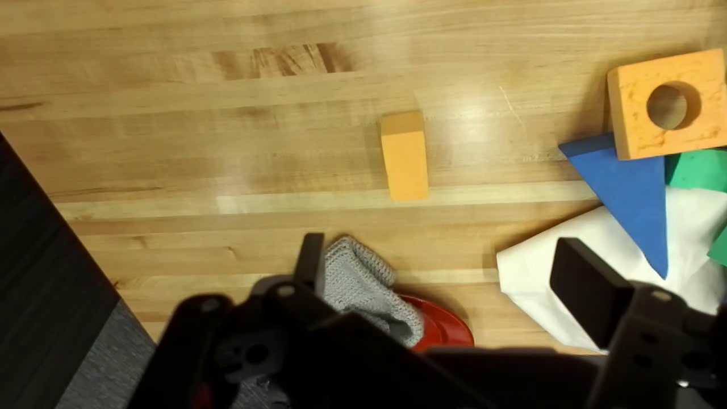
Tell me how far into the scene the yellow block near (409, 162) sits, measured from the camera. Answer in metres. 0.368 metres
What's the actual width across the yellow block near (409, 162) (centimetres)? 3.8 centimetres
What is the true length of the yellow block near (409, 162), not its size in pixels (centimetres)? 8.1 centimetres
